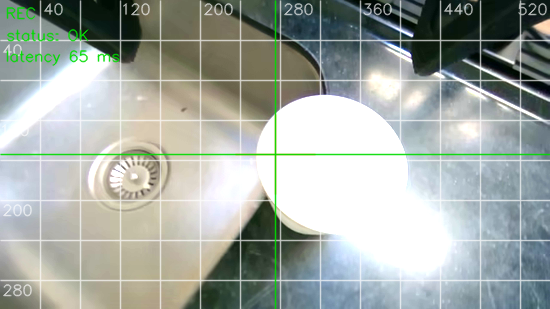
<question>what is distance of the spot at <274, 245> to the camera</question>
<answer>approximately 21.2 centimetres</answer>
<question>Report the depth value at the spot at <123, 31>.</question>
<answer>approximately 8.9 centimetres</answer>
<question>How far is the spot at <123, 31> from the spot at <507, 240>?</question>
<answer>approximately 28.3 centimetres</answer>
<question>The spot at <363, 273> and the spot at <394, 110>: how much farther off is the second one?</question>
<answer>approximately 6.2 centimetres</answer>
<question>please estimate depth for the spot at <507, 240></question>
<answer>approximately 21.7 centimetres</answer>
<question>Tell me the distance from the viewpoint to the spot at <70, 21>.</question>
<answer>approximately 7.0 centimetres</answer>
